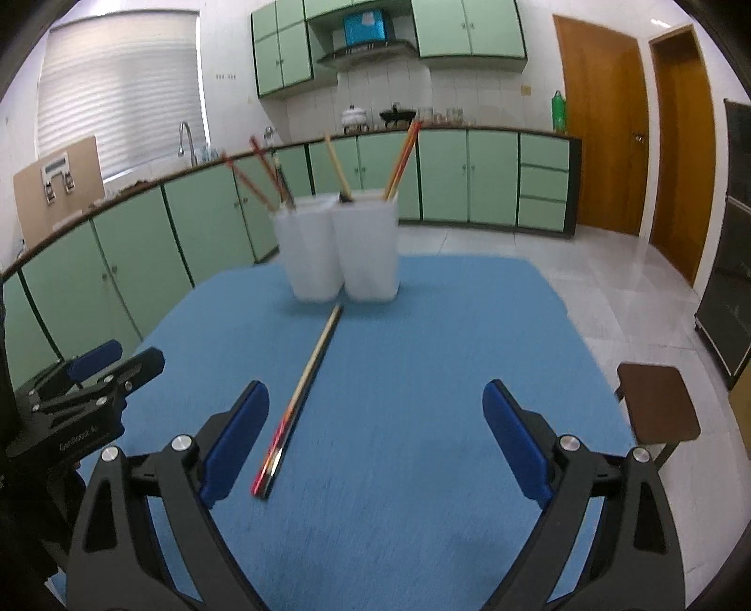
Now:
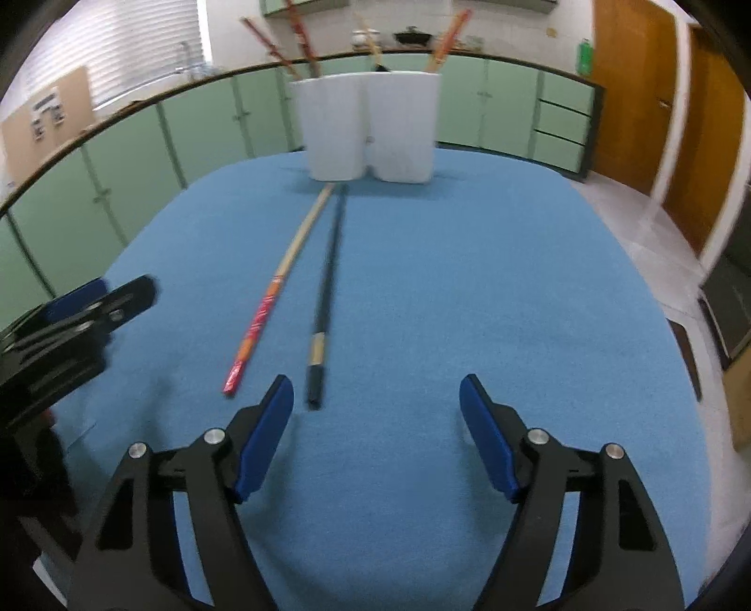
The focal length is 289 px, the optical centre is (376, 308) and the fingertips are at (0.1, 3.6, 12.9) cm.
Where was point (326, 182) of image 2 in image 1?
[305, 302]
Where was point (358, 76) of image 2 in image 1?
[326, 211]
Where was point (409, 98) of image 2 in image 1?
[371, 229]
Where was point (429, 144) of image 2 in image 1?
[394, 265]
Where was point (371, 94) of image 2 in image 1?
[337, 227]
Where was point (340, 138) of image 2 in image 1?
[314, 266]
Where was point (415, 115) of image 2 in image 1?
[376, 245]
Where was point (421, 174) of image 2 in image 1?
[388, 294]
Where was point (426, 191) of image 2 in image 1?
[395, 305]
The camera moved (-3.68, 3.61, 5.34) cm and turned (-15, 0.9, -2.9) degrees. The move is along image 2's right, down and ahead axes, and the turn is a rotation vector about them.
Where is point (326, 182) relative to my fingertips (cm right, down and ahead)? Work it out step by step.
Same point in image 1: (305, 302)
Lens distortion: too large to triangulate
Depth: about 30.7 cm
Right of the camera: about -5.7 cm
Down from the camera: about -14.4 cm
From the fingertips = (right, down, depth) - fingertips = (-5.7, -14.4, 30.7) - (0.1, 3.6, 12.9) = (-5.8, -18.0, 17.8) cm
Between the fingers? no
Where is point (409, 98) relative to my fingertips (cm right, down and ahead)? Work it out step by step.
Same point in image 1: (371, 229)
Lens distortion: too large to triangulate
Depth: about 21.7 cm
Right of the camera: about 3.2 cm
Down from the camera: about -19.5 cm
From the fingertips = (right, down, depth) - fingertips = (3.2, -19.5, 21.7) - (0.1, 3.6, 12.9) = (3.1, -23.1, 8.8) cm
Between the fingers? no
